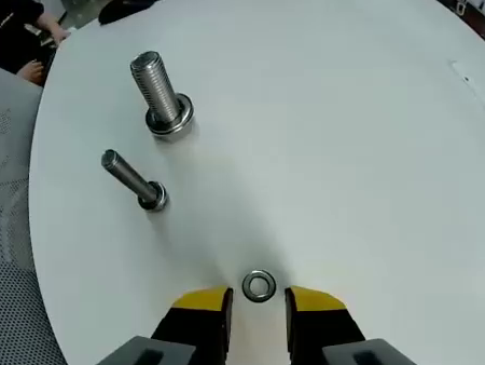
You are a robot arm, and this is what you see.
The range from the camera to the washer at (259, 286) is 5 inches.
